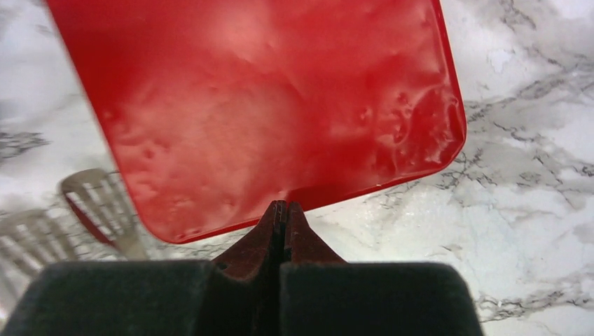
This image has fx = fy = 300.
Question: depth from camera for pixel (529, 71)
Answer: ~0.197 meters.

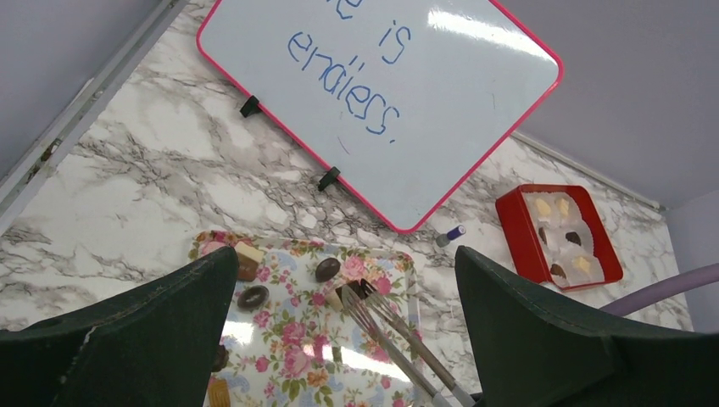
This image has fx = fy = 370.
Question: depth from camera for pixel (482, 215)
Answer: ~0.638 meters.

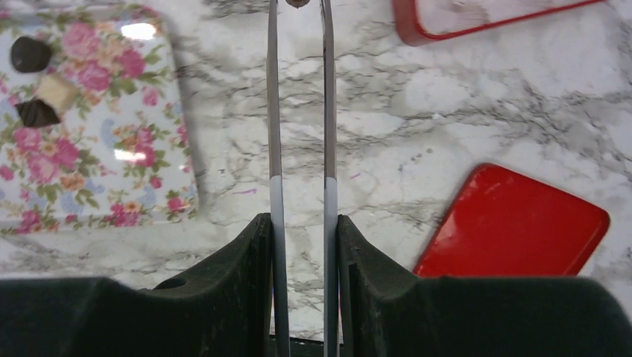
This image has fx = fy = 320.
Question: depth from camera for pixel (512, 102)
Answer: ~0.336 meters.

